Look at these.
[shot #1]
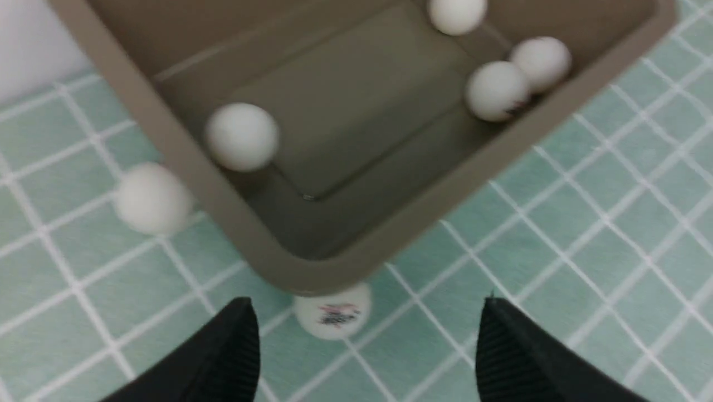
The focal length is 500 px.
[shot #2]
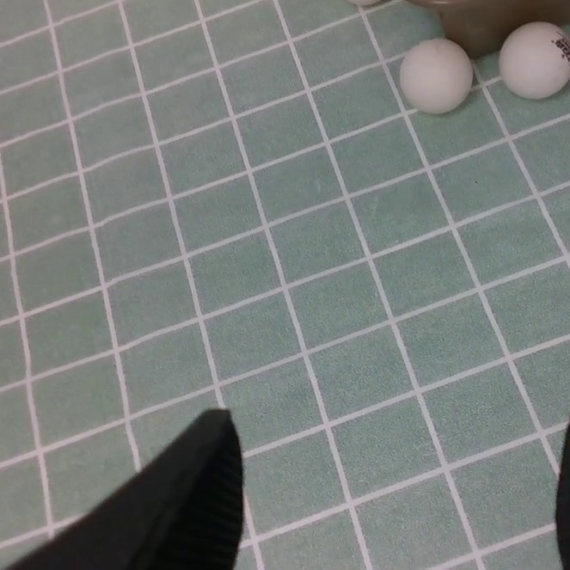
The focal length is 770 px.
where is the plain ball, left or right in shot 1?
left
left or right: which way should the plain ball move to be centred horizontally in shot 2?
left
